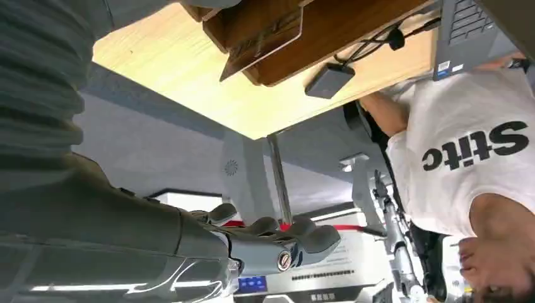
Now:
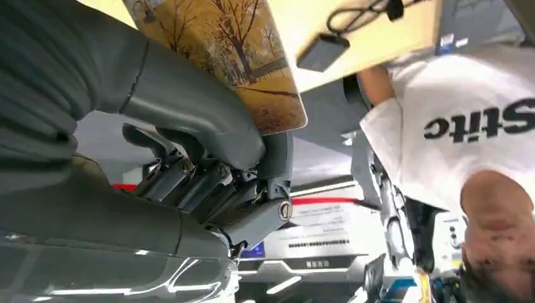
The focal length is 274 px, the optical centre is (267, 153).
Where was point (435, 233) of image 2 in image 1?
[443, 258]
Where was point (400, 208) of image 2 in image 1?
[405, 233]
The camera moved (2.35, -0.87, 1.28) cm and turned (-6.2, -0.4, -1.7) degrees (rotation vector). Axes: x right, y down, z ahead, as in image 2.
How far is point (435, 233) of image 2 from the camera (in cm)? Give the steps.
Same point in image 1: (443, 258)
Lens distortion: small
Without the rotation = (443, 258) rotated by (6.2, 0.4, 1.7) degrees = (437, 231)
Parallax in x = 437 − 435 = 2 px, too small to triangulate
Depth ≈ 166.3 cm
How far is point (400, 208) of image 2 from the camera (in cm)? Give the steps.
Same point in image 1: (405, 233)
Lens distortion: small
Without the rotation = (405, 233) rotated by (6.2, 0.4, 1.7) degrees = (402, 206)
Parallax in x = 402 − 400 = 2 px, too small to triangulate
Depth ≈ 183.3 cm
